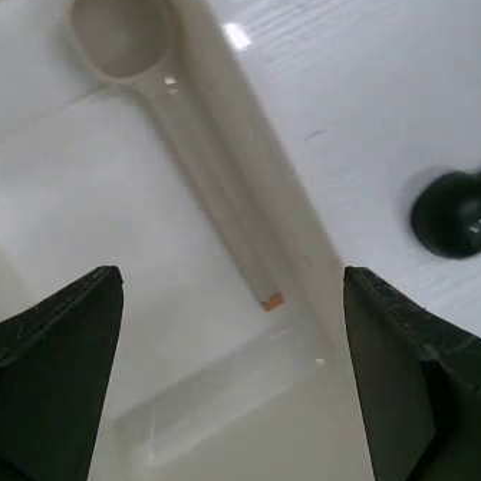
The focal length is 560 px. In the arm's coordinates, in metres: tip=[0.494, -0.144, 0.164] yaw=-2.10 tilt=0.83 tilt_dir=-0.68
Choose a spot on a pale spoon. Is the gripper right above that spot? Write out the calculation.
Pale spoon: pixel (162, 109)
Going straight down, the gripper lands at: (196, 229)
Error right in the image ≈ -0.016 m
Error up in the image ≈ 0.059 m
Image right, in the arm's axes = (cos(yaw), sin(yaw)) = (cos(-2.10), sin(-2.10)) = (-0.505, -0.863)
Image up, in the arm's axes = (-sin(yaw), cos(yaw)) = (0.863, -0.505)
Move = error right * image right + error up * image up = -0.016 * (-0.505, -0.863) + 0.059 * (0.863, -0.505) = (0.059, -0.016) m
Target = tip + move = (0.494, -0.144) + (0.059, -0.016) = (0.553, -0.160) m
Length of the move = sqrt(0.059^2 + (-0.016)^2) = 0.061 m
Lined up (within 0.02 m)? 0.061 >= 0.02, so no
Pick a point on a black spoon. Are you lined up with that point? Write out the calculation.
Black spoon: pixel (458, 214)
Going straight down, the gripper lands at: (196, 229)
Error right in the image ≈ 0.135 m
Error up in the image ≈ 0.007 m
Image right, in the arm's axes = (cos(yaw), sin(yaw)) = (cos(-2.10), sin(-2.10)) = (-0.505, -0.863)
Image up, in the arm's axes = (-sin(yaw), cos(yaw)) = (0.863, -0.505)
Move = error right * image right + error up * image up = 0.135 * (-0.505, -0.863) + 0.007 * (0.863, -0.505) = (-0.062, -0.120) m
Target = tip + move = (0.494, -0.144) + (-0.062, -0.120) = (0.432, -0.264) m
Length of the move = sqrt((-0.062)^2 + (-0.120)^2) = 0.135 m
Lined up (within 0.02 m)? 0.135 >= 0.02, so no
